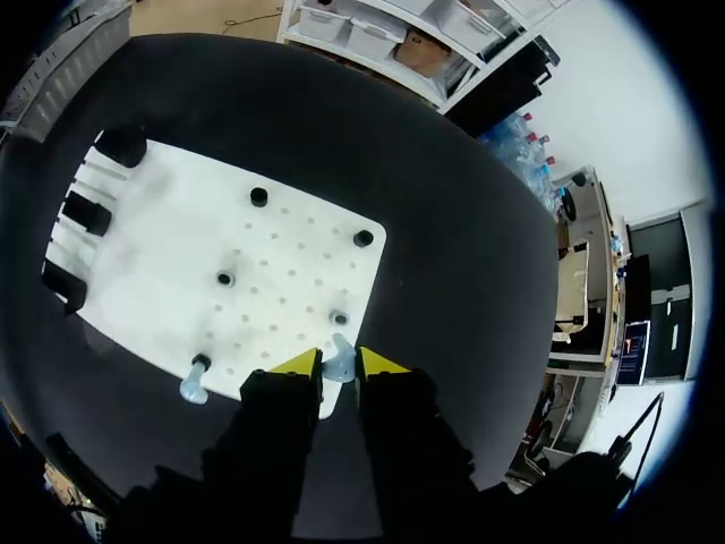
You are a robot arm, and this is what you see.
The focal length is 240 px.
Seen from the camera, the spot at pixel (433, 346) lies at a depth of 197mm.
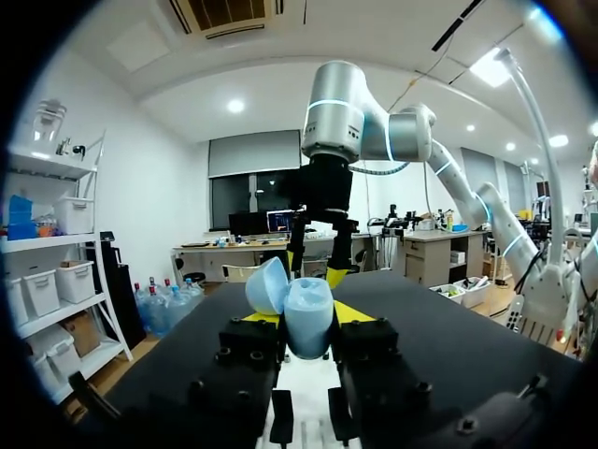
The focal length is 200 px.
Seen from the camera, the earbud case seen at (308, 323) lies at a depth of 87mm.
